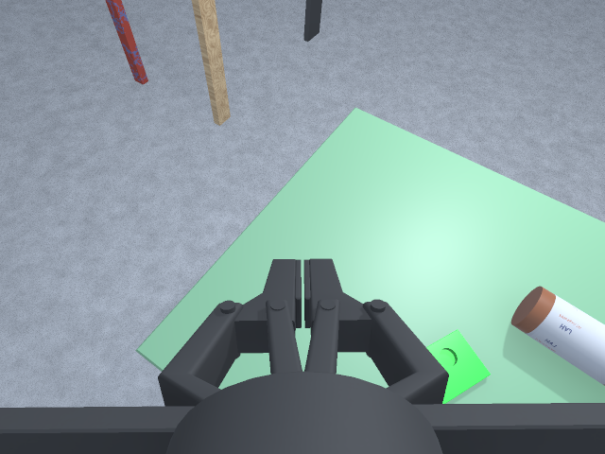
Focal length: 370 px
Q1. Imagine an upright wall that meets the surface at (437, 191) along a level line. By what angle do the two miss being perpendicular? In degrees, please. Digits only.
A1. 0

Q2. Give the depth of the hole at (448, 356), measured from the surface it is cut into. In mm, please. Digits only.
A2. 7

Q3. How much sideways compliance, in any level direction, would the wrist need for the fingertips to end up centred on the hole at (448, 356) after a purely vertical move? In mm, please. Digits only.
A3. 183

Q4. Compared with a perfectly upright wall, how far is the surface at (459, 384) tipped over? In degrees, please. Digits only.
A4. 90

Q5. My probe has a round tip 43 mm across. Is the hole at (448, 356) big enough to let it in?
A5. No.

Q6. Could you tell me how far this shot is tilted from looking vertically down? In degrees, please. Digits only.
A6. 33

